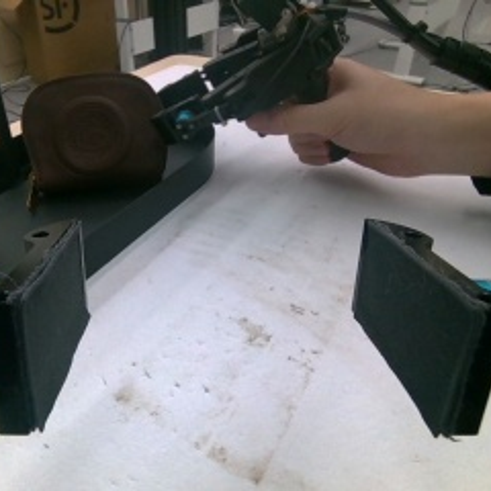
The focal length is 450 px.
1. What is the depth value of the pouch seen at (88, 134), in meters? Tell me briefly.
The camera is separated from the pouch seen at (88, 134) by 0.323 meters.
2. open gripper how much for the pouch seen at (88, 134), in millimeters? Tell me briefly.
The pouch seen at (88, 134) is approximately 96 millimeters in width.
